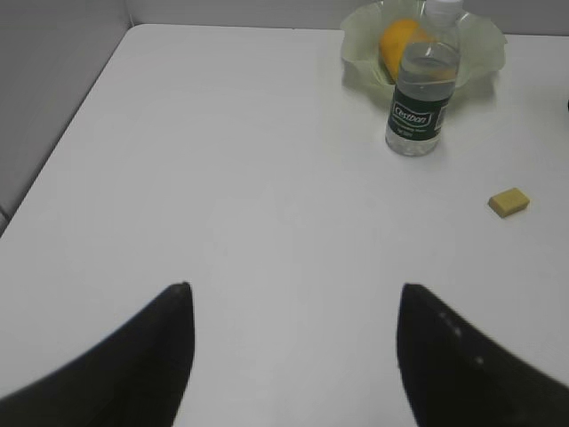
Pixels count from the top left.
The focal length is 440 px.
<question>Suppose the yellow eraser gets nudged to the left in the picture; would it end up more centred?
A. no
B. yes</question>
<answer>B</answer>
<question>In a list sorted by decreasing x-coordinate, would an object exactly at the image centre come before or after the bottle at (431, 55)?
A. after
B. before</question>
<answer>A</answer>
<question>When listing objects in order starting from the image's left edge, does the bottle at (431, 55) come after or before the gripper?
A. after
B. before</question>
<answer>A</answer>
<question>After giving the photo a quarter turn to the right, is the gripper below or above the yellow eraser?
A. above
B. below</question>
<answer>A</answer>
